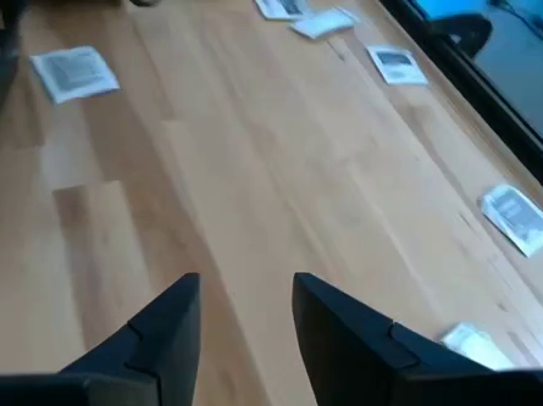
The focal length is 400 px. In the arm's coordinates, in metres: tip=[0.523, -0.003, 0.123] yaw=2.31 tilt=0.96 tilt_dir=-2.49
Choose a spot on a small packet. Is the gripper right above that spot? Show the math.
Small packet: at (333, 20)
Where the gripper would land: (203, 383)
Gap right in the picture: about 0.133 m
Gap up in the picture: about 0.376 m
Picture right, in the arm's axes = (cos(yaw), sin(yaw)) = (cos(2.31), sin(2.31)) = (-0.674, 0.739)
Picture up, in the arm's axes = (-sin(yaw), cos(yaw)) = (-0.739, -0.674)
Move = gap right * picture right + gap up * picture up = 0.133 * (-0.674, 0.739) + 0.376 * (-0.739, -0.674) = (-0.368, -0.155) m
New position = tip + move = (0.523, -0.003) + (-0.368, -0.155) = (0.155, -0.158) m
Length of the move = sqrt((-0.368)^2 + (-0.155)^2) = 0.399 m
Lined up (within 0.02 m)? 0.399 >= 0.02, so no
